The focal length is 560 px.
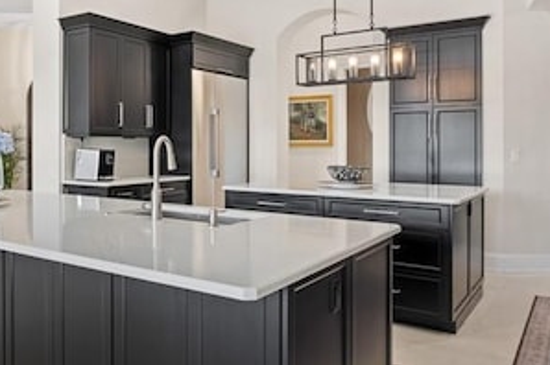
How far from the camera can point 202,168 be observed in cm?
615

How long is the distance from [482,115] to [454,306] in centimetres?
247

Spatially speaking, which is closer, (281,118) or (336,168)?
(336,168)

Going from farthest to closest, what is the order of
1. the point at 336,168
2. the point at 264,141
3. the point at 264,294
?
the point at 264,141
the point at 336,168
the point at 264,294

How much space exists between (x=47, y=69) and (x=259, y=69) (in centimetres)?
276

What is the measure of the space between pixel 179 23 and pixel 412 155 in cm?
312

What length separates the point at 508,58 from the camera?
5.79m

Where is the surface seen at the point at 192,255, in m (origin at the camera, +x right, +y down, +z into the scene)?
(-0.28, 0.24, 1.85)

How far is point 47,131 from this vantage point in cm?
511

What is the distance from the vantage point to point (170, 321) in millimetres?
1902

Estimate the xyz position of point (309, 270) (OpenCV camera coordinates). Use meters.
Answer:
(0.09, 0.26, 1.73)

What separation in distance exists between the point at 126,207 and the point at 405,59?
2.65m

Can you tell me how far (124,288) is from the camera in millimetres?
1999

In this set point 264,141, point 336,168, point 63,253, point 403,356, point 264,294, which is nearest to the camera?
point 264,294

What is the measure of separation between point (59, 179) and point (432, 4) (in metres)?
4.13

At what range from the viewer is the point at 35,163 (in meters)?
5.22

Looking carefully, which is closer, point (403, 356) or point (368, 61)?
point (403, 356)

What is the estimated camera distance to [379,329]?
2.49 m

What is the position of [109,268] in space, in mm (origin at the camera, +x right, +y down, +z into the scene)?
(-519, 268, 1710)

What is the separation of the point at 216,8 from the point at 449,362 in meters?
5.29

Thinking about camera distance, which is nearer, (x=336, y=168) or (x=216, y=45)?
(x=336, y=168)

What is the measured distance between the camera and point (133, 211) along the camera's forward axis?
2.97 metres

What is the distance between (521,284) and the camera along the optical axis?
5.47 metres
